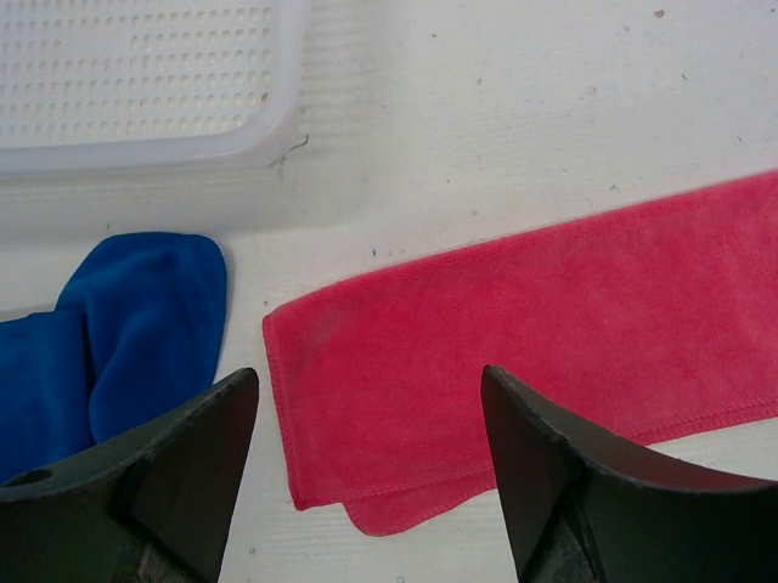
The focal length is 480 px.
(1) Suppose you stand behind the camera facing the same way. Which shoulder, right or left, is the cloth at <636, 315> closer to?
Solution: right
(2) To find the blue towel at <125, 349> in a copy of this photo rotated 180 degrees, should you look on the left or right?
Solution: right
